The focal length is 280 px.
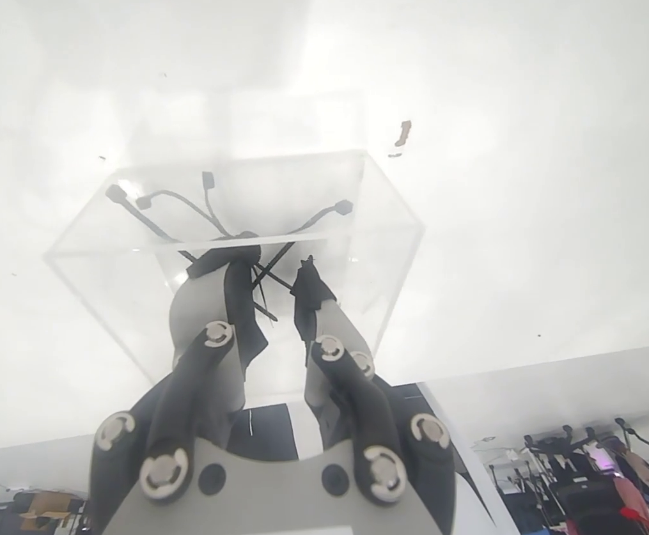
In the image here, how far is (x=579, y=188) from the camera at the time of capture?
0.136 m

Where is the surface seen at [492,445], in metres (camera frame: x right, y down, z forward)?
(1.618, 1.792, 3.110)

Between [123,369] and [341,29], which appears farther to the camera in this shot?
[123,369]

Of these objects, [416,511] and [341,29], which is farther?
[341,29]

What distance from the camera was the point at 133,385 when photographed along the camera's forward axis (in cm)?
18.9

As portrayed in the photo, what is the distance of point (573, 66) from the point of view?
3.99 inches

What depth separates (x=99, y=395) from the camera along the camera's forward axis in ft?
0.626

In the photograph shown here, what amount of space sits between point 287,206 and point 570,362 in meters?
2.513

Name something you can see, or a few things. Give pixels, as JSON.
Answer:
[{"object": "clear box", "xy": [396, 241]}]

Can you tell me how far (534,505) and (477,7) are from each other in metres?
5.297

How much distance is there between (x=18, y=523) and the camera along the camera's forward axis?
231.6 centimetres

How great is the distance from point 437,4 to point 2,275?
191mm

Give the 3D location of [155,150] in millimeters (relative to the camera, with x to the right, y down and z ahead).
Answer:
(-57, -39, 89)

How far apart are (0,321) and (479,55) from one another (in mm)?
237

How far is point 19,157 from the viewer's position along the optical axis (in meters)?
0.080

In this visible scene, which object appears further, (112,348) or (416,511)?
(112,348)

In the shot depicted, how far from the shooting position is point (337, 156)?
0.104m

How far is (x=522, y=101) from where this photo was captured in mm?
105
